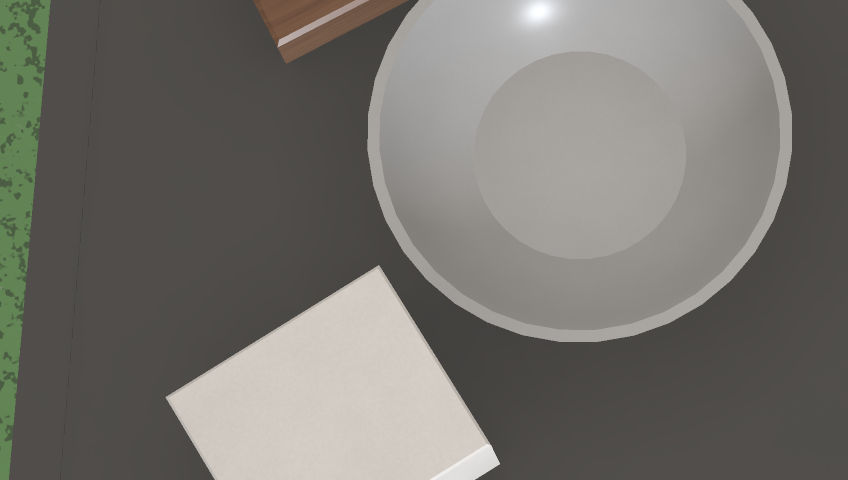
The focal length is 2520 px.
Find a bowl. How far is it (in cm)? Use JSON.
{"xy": [579, 156], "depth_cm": 65.5}
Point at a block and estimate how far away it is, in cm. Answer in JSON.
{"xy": [335, 400], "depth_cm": 59.5}
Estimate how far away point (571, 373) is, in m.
0.65
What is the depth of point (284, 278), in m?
0.66
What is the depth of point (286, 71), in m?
0.67
